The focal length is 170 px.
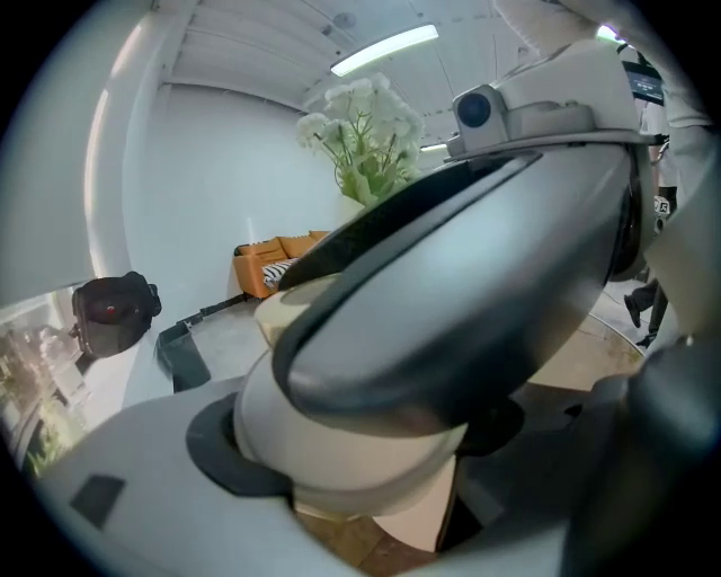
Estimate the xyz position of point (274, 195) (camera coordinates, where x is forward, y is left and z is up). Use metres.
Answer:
(2.059, 1.214, 1.247)

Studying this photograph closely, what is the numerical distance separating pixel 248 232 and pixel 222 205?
0.459 meters

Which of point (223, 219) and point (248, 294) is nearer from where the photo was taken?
point (223, 219)

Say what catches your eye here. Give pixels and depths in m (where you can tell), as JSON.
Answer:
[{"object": "container", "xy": [361, 462]}, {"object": "orange sofa", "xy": [275, 259], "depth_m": 1.915}]

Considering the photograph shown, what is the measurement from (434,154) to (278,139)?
4232mm

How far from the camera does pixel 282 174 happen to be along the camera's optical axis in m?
2.084

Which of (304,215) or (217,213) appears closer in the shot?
(217,213)

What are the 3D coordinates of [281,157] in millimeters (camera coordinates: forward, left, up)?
(2004, 1175, 1871)

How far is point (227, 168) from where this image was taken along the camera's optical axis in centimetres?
148.0

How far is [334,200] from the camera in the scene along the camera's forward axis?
2.959 m

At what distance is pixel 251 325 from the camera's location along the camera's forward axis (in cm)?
132.2

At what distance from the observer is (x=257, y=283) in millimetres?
1497

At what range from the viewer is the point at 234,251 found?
175.9 cm

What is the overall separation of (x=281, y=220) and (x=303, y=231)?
16.18 inches

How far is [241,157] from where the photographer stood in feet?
5.178

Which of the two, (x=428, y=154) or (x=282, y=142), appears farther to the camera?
(x=428, y=154)

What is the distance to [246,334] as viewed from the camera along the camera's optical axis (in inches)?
46.47

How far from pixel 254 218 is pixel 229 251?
0.539 meters
